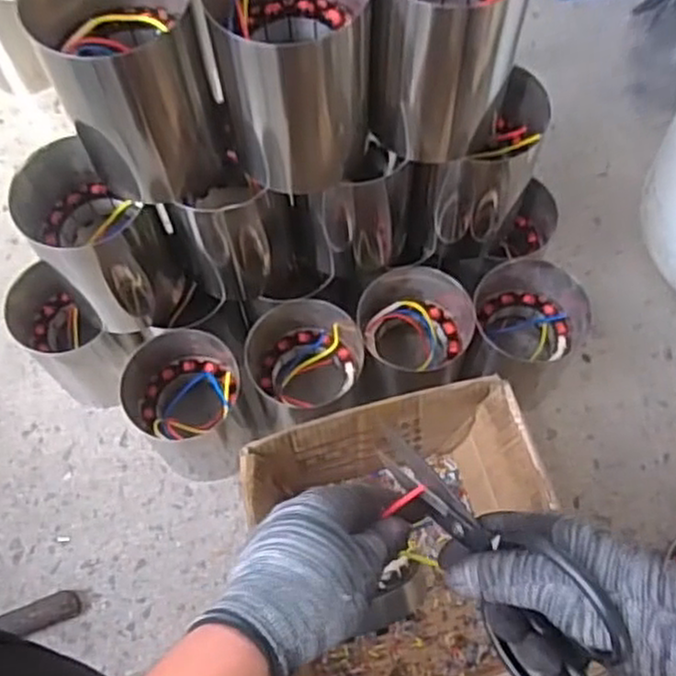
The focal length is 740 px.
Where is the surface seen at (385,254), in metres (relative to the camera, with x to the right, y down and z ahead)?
(0.051, -0.088, 0.800)

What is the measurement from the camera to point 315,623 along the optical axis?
375 millimetres

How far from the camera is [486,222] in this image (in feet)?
2.573

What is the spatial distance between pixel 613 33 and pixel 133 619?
3.422ft

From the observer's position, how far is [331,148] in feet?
2.106

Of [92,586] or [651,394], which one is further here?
[651,394]

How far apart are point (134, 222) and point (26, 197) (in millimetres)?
99

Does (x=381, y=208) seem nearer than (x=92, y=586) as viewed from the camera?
Yes

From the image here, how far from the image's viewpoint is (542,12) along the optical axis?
117.2cm

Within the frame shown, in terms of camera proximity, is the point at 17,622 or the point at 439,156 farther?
the point at 17,622

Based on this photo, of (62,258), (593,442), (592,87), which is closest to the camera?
(62,258)

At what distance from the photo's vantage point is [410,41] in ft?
1.905

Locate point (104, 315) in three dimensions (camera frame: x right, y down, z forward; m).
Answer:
(-0.240, -0.022, 0.759)

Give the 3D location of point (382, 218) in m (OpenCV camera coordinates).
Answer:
(0.044, -0.118, 0.747)

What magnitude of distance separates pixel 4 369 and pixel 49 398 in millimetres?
74

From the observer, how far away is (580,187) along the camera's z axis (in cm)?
103.3

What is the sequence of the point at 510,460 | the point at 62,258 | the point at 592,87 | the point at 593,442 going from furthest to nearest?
the point at 592,87
the point at 593,442
the point at 510,460
the point at 62,258

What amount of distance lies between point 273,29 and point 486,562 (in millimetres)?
450

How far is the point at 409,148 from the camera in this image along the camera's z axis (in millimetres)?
676

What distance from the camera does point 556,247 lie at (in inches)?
38.98

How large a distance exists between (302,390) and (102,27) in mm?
442

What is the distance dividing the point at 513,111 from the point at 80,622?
701 mm

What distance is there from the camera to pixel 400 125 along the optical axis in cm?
65.1
